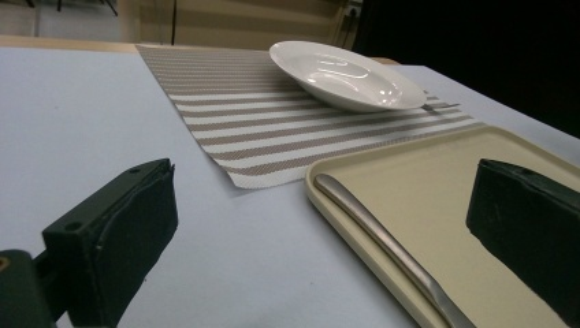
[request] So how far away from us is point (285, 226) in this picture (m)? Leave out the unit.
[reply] 0.193
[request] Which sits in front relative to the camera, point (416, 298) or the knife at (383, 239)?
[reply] point (416, 298)
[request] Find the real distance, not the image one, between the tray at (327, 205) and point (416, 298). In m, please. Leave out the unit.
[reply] 0.075
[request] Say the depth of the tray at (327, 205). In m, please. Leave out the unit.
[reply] 0.200
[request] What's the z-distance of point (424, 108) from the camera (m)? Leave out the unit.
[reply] 0.458
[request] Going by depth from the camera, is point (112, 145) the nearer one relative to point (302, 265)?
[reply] Nope
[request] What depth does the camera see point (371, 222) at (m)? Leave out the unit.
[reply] 0.201
